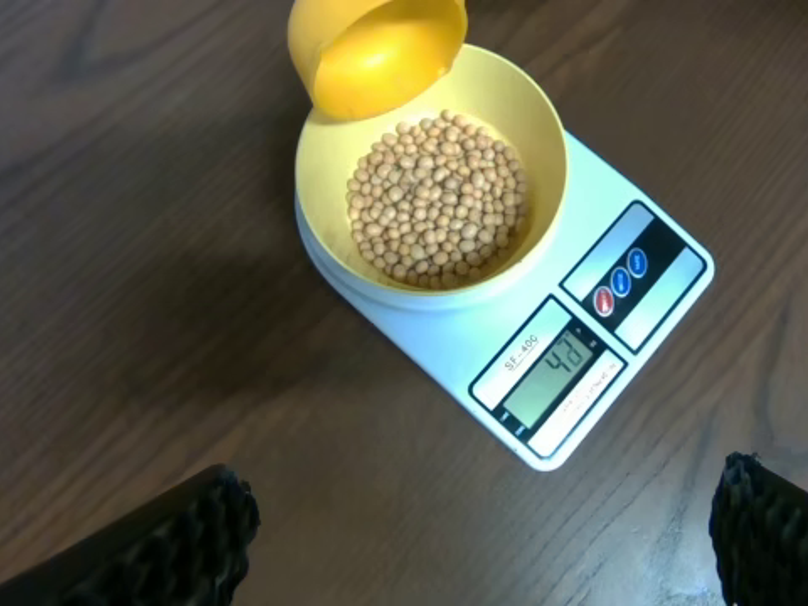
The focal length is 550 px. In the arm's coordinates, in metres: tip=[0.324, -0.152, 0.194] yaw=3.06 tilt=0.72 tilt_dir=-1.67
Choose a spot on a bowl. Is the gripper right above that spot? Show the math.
Bowl: at (542, 125)
Spot straight below the gripper: (477, 467)
Error right in the image: about 0.029 m
Error up in the image: about 0.160 m
Image right, in the arm's axes = (cos(yaw), sin(yaw)) = (cos(3.06), sin(3.06)) = (-0.997, 0.082)
Image up, in the arm's axes = (-sin(yaw), cos(yaw)) = (-0.082, -0.997)
Move = error right * image right + error up * image up = 0.029 * (-0.997, 0.082) + 0.160 * (-0.082, -0.997) = (-0.042, -0.157) m
Goal = tip + move = (0.324, -0.152) + (-0.042, -0.157) = (0.282, -0.309) m
Length of the move = sqrt((-0.042)^2 + (-0.157)^2) = 0.163 m
Lined up (within 0.02 m)? 0.163 >= 0.02, so no
